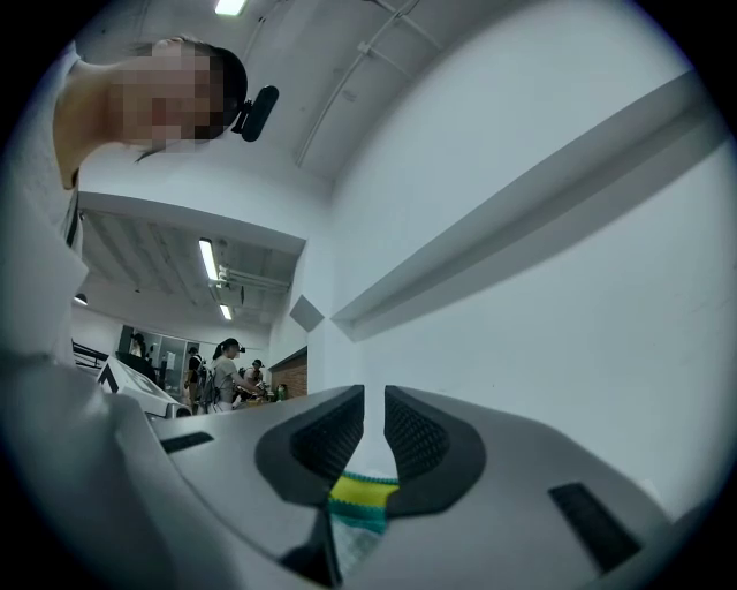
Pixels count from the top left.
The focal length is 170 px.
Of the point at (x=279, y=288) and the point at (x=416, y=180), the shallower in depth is the point at (x=416, y=180).
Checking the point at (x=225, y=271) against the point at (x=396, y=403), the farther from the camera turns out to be the point at (x=225, y=271).
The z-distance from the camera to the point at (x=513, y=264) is 42 centimetres.
